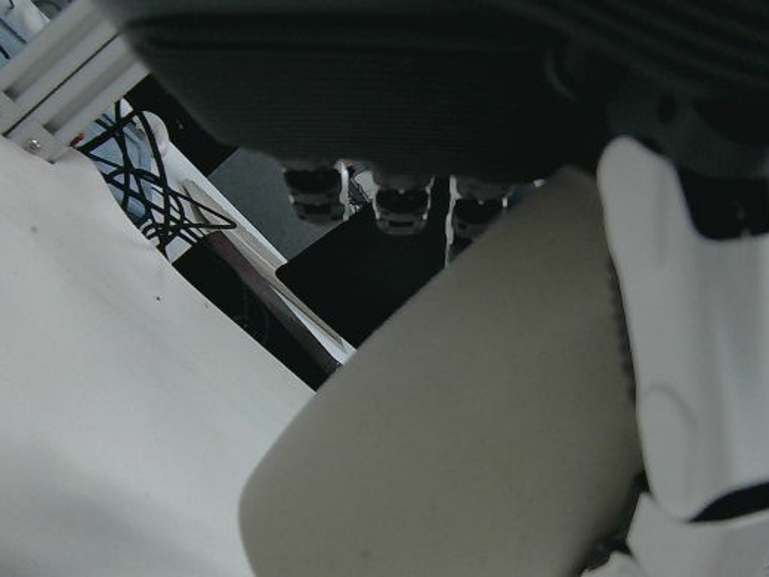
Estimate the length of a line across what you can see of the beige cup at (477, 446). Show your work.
Physical size ≈ 5.3 cm
Endpoints: (375, 333), (582, 563)
Apparent size = √((582 − 375)² + (563 − 333)²) = 309 px
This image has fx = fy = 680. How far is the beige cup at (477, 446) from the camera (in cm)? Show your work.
Distance from the camera = focal length × physical size ÷ apparent size = 680 × 5.3 ÷ 309 = 11.7 cm
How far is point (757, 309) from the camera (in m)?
0.072
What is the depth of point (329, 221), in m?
0.160
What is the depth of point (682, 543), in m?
0.084
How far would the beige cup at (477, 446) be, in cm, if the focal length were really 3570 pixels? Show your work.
Distance from the camera = focal length × physical size ÷ apparent size = 3570 × 5.3 ÷ 309 = 61.2 cm
